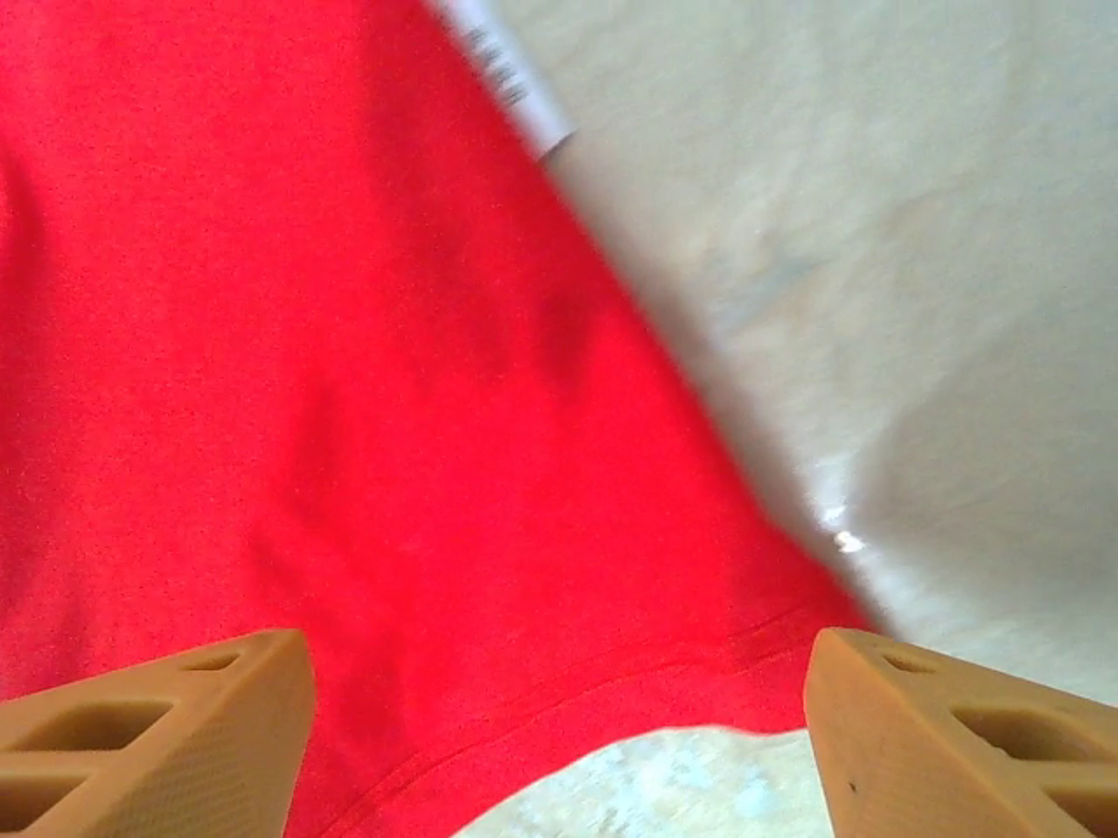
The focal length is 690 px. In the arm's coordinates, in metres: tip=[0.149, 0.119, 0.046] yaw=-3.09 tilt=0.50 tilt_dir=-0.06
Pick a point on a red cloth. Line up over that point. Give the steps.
Red cloth: at (336, 388)
Where the gripper would land: (658, 533)
Offset right in the image ~ -0.072 m
Offset up in the image ~ 0.016 m
Image right, in the arm's axes = (cos(yaw), sin(yaw)) = (cos(-3.09), sin(-3.09)) = (-0.999, -0.052)
Image up, in the arm's axes = (-sin(yaw), cos(yaw)) = (0.052, -0.999)
Move = offset right * image right + offset up * image up = -0.072 * (-0.999, -0.052) + 0.016 * (0.052, -0.999) = (0.073, -0.012) m
Goal = tip + move = (0.149, 0.119) + (0.073, -0.012) = (0.222, 0.107) m
Distance to move = sqrt(0.073**2 + (-0.012)**2) = 0.074 m
Lined up before the move (within 0.02 m)? 0.074 >= 0.02, so no
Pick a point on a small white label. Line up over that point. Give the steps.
Small white label: at (491, 44)
Where the gripper would land: (658, 533)
Offset right in the image ~ -0.031 m
Offset up in the image ~ 0.079 m
Image right, in the arm's axes = (cos(yaw), sin(yaw)) = (cos(-3.09), sin(-3.09)) = (-0.999, -0.052)
Image up, in the arm's axes = (-sin(yaw), cos(yaw)) = (0.052, -0.999)
Move = offset right * image right + offset up * image up = -0.031 * (-0.999, -0.052) + 0.079 * (0.052, -0.999) = (0.035, -0.077) m
Goal = tip + move = (0.149, 0.119) + (0.035, -0.077) = (0.184, 0.042) m
Distance to move = sqrt(0.035**2 + (-0.077)**2) = 0.085 m
Lined up before the move (within 0.02 m)? 0.085 >= 0.02, so no
